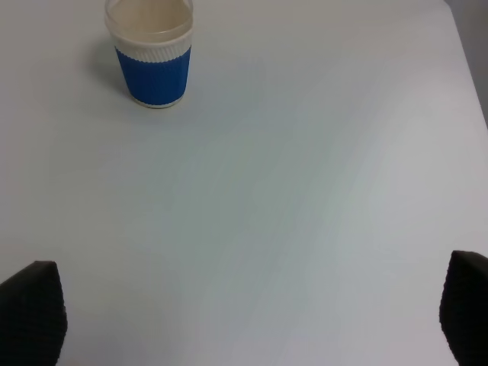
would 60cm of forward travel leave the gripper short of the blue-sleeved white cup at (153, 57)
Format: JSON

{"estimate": false}

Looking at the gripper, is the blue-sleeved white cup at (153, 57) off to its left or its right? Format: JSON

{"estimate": "left"}

